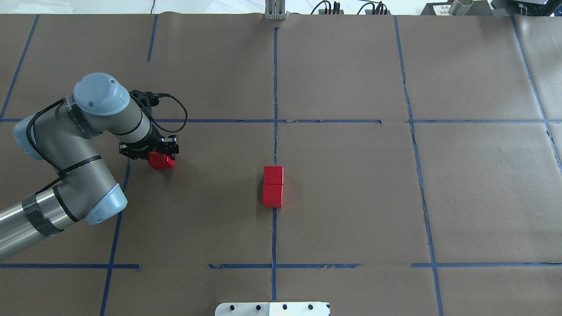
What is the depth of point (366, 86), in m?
0.941
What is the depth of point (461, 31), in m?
1.022
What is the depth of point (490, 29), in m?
1.024
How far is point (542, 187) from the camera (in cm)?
83.1
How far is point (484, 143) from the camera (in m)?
0.877
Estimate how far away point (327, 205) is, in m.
0.814
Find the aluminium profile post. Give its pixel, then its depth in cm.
(275, 9), 99.2 cm
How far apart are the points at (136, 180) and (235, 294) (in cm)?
39.8
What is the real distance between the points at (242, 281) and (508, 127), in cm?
86.0
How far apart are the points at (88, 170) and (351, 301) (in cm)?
62.9
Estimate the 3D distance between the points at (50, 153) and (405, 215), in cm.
78.4
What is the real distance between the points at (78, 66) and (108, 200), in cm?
63.5
